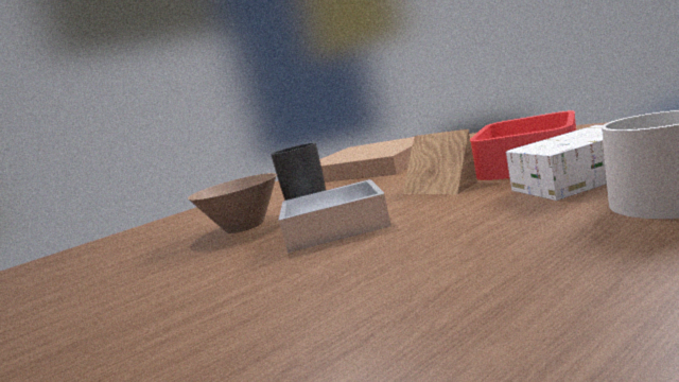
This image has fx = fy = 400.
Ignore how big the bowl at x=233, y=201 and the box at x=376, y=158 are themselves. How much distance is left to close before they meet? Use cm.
20.2
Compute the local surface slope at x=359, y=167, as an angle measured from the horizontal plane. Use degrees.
89
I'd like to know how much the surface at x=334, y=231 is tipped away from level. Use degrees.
90
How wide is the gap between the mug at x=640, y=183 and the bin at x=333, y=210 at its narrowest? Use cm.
23.3
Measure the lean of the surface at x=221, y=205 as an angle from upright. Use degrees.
29
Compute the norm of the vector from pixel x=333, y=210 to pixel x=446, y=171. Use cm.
20.5
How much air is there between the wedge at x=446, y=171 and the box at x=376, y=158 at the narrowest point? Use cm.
12.9
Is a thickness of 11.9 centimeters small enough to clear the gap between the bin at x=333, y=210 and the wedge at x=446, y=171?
No
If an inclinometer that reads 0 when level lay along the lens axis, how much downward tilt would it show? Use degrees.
12
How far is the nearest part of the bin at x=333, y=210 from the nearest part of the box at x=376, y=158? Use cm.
21.7
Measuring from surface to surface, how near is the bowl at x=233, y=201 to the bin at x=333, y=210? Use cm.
5.4
